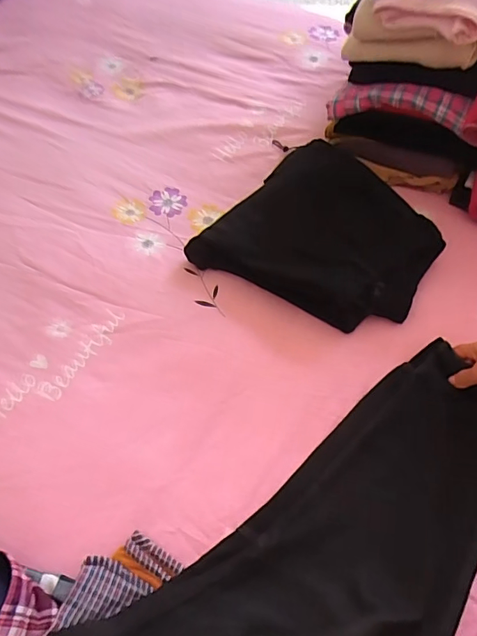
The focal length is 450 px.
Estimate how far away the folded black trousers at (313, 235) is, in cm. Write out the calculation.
Opposite edges: (219, 217), (406, 319)
Physical span ≈ 35.4 cm
Span in pixels = √((406 - 219)² + (319 - 217)²) = 213 px
Distance from the camera = focal length × physical span / span in pixels = 450 × 35.4 / 213 = 74.8 cm
